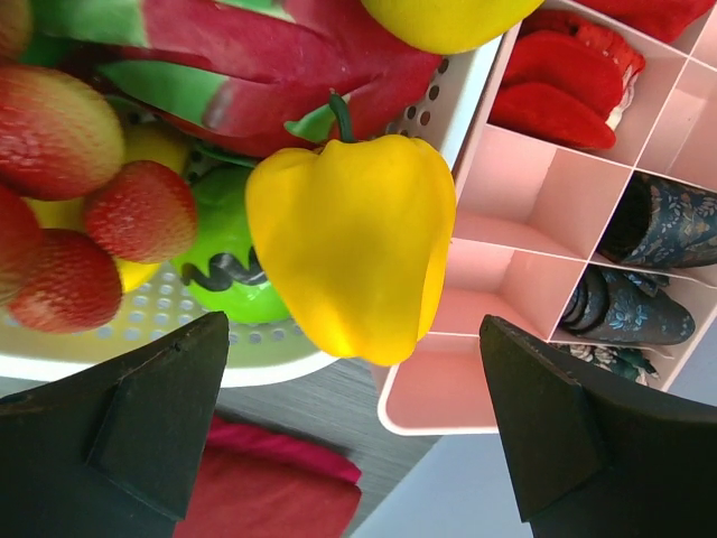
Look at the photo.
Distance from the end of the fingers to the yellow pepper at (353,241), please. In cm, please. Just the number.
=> 2.9
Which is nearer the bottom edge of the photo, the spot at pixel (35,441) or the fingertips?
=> the spot at pixel (35,441)
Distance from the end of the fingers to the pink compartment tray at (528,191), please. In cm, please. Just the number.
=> 21.4
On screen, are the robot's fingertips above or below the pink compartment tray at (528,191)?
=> below
